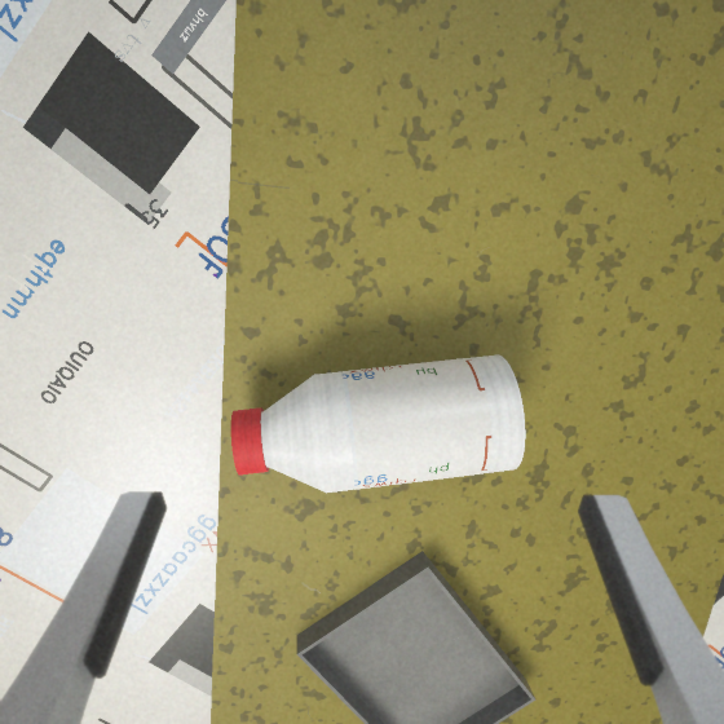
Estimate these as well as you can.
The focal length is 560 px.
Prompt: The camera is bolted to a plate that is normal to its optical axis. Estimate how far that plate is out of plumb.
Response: About 73°

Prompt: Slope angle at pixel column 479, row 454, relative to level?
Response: About 16°

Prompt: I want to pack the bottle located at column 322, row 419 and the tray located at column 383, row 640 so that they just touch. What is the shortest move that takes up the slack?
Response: About 6.5 centimetres

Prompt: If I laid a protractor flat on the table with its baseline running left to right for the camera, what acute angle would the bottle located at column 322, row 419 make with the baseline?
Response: About 5°

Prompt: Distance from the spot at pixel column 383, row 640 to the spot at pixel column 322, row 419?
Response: About 17.3 centimetres

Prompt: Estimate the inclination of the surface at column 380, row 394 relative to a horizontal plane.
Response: About 52°

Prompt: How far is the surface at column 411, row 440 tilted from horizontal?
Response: About 7°

